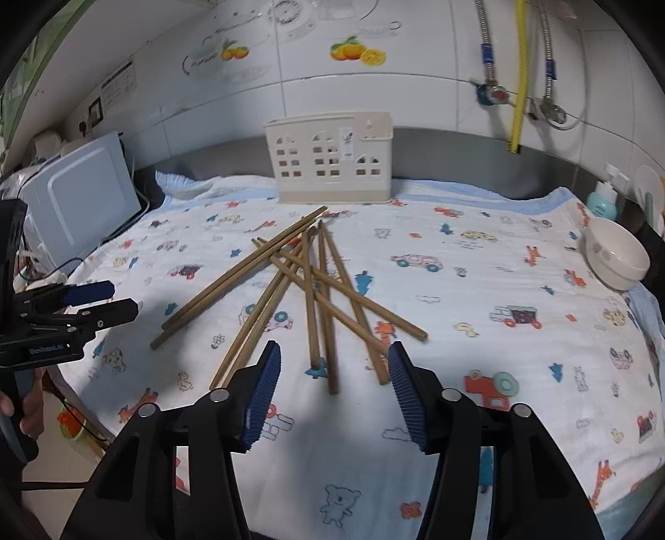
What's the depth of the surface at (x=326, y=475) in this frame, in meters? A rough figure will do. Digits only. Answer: 0.12
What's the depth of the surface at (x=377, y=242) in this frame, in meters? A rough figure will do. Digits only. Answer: 0.30
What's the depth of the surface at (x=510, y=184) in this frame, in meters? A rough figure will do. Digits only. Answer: 0.40
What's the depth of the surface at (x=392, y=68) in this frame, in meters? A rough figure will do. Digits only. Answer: 0.33
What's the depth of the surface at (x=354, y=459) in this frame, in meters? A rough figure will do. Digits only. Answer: 0.13
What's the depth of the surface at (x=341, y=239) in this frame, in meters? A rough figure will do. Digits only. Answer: 0.31
